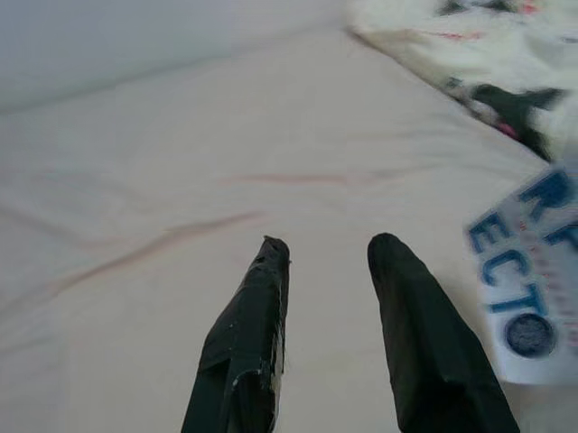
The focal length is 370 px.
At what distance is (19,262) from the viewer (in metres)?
0.509

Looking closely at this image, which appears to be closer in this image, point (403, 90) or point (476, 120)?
point (476, 120)

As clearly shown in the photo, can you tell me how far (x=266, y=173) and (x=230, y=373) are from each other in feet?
1.687

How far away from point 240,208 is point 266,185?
0.056 m

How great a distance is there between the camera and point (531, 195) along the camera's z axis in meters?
0.252

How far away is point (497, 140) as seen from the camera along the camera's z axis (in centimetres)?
54.1

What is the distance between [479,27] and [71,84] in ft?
2.877

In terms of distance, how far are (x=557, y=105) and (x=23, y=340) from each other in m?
0.743

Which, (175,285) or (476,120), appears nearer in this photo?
(175,285)

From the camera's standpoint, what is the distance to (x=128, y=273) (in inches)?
18.63

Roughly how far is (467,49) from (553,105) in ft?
0.669

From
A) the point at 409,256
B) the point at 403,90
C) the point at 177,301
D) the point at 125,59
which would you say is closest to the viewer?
the point at 409,256

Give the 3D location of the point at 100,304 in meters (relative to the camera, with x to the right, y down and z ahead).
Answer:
(-0.230, 0.104, 0.449)

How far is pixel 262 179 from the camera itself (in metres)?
0.555

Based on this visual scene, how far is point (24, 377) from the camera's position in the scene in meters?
0.402

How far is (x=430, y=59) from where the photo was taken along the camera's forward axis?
648 millimetres

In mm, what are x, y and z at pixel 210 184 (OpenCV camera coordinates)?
(-120, -52, 563)

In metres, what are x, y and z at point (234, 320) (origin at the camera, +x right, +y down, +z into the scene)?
(-0.011, 0.020, 0.071)

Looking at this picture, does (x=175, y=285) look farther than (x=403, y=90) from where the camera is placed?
No

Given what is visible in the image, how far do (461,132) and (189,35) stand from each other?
2.112 ft

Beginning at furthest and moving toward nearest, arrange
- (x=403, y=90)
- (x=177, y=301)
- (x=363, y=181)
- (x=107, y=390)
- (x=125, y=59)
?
(x=125, y=59) → (x=403, y=90) → (x=363, y=181) → (x=177, y=301) → (x=107, y=390)

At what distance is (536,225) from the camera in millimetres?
247

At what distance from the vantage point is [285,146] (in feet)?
1.981
